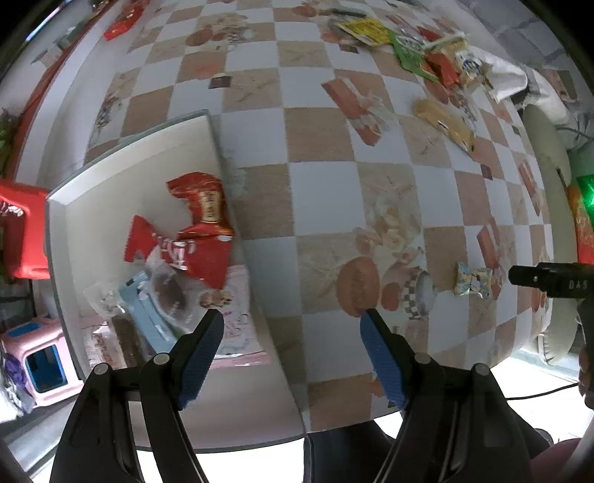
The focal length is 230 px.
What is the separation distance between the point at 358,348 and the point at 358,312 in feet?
0.112

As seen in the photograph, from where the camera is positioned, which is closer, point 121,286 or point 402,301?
point 121,286

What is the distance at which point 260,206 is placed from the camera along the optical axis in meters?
0.190

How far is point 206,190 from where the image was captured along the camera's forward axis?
6.26 inches

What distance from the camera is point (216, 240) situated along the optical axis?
0.533 ft

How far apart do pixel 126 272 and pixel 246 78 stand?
0.236 metres

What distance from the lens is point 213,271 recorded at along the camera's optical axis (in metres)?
0.163

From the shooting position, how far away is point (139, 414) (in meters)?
0.161

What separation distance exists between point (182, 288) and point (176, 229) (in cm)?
5.5

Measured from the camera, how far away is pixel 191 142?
183 millimetres

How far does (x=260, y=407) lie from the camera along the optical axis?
6.85 inches

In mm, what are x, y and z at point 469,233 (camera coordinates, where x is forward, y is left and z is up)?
(202, -202, 23)

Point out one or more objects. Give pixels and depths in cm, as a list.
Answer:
- checkered brown-and-white bench (327,193): 19.3 cm
- red foil snack packets (197,230): 15.6 cm
- pale blue packet (149,316): 15.6 cm
- small pale blue-and-yellow wrapped candy (473,284): 18.7 cm
- shallow white tray (111,178): 17.3 cm

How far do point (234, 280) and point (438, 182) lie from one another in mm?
227

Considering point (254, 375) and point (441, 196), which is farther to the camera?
point (441, 196)

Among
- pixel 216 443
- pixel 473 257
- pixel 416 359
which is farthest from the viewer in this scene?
pixel 473 257

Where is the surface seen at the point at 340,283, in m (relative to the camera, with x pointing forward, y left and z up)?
(0.190, -0.041, -0.026)

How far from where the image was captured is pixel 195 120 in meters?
0.161
